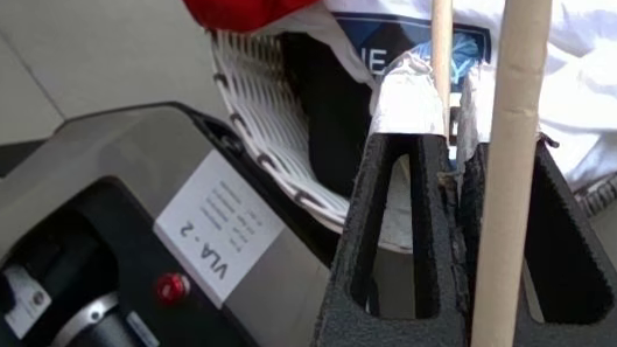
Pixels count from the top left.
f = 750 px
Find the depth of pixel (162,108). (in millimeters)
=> 710 mm
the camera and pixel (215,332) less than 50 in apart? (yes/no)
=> yes
